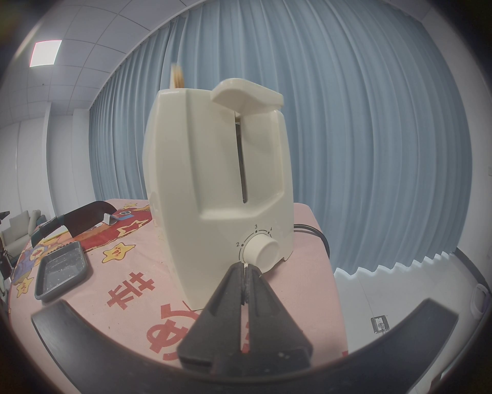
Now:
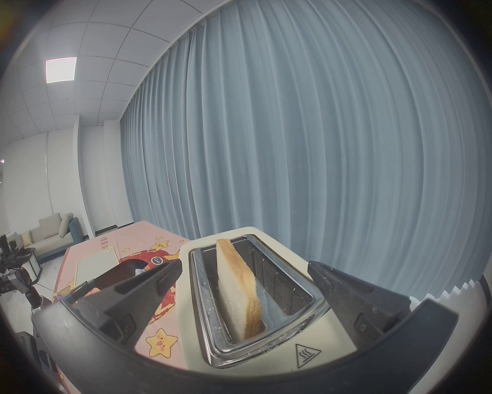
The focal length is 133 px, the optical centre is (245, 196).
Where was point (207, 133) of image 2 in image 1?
hidden
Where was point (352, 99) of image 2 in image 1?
[306, 85]
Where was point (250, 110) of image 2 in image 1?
hidden
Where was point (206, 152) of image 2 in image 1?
hidden
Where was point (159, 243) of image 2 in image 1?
[128, 205]
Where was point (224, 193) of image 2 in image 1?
hidden
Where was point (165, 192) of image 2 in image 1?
[133, 179]
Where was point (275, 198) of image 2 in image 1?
hidden
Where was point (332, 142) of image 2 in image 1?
[288, 120]
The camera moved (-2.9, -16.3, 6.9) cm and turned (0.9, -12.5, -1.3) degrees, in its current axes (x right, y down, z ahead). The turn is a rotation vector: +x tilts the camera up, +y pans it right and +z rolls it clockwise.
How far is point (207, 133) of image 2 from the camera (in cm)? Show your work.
Match in image 1: hidden, so can't triangulate
Estimated depth ≈ 95.7 cm
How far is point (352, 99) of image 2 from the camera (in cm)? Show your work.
Match in image 1: (306, 85)
Lens distortion: too large to triangulate
Estimated depth ≈ 46.7 cm
